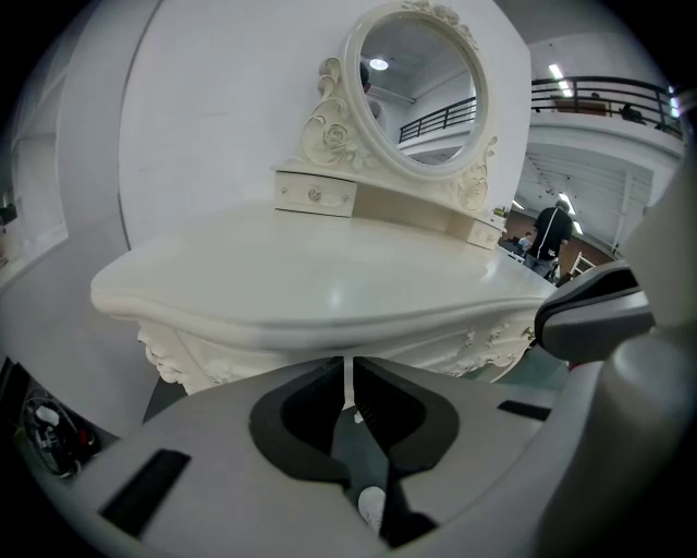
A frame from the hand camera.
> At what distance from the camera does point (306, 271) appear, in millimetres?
Approximately 130 mm.
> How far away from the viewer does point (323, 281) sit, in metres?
Approximately 0.121 m.
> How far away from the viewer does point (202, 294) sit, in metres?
Approximately 0.083 m.
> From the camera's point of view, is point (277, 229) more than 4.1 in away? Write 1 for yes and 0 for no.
1
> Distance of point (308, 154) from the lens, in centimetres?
Approximately 34.5 cm.
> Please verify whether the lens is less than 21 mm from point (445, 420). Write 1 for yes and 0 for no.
0
